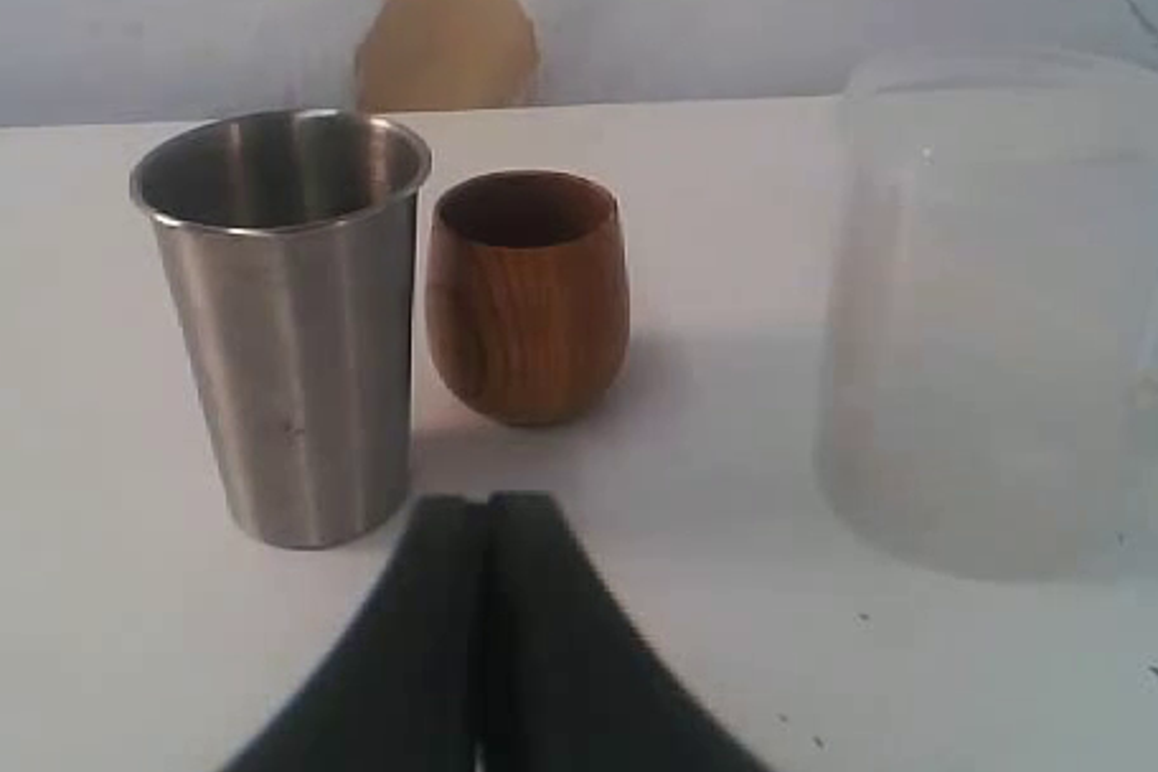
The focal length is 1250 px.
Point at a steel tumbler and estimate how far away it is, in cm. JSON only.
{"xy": [290, 328], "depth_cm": 35.0}
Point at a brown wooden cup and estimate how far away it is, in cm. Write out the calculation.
Pixel: (526, 293)
Edge pixels: (526, 171), (526, 427)
Apparent size = 427 − 171 = 256 px
Actual size ≈ 9.5 cm
Depth = focal length × actual size ÷ apparent size = 1250 × 9.5 ÷ 256 = 46.4 cm
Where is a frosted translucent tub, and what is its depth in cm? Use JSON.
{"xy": [986, 313], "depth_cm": 33.3}
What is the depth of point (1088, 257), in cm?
31.7
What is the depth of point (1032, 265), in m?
0.320
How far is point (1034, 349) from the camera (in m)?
0.335
